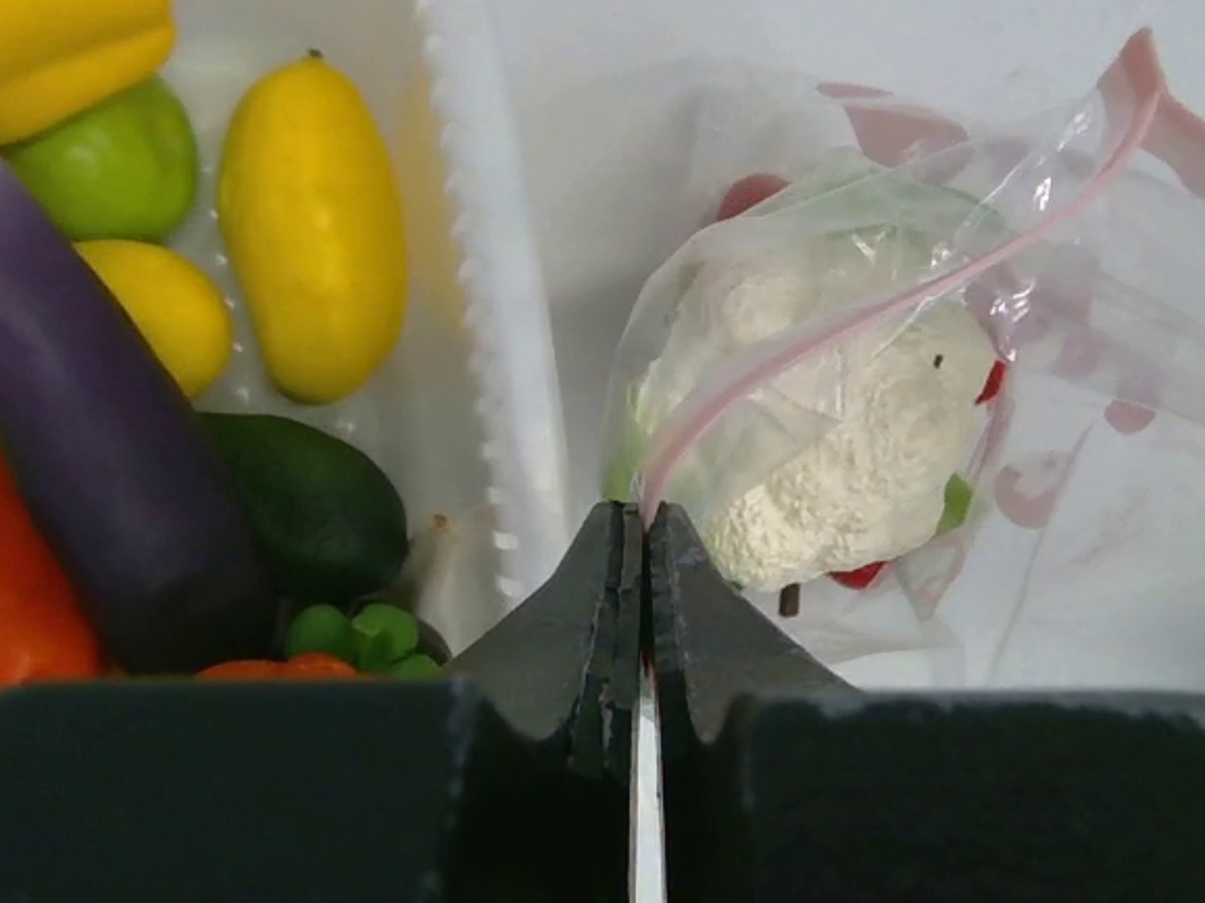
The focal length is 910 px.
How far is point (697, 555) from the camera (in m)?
0.115
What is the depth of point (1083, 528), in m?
0.437
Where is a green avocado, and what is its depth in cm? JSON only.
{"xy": [317, 495], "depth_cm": 29.9}
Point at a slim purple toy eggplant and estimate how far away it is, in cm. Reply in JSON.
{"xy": [103, 443], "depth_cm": 23.5}
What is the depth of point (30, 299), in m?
0.223
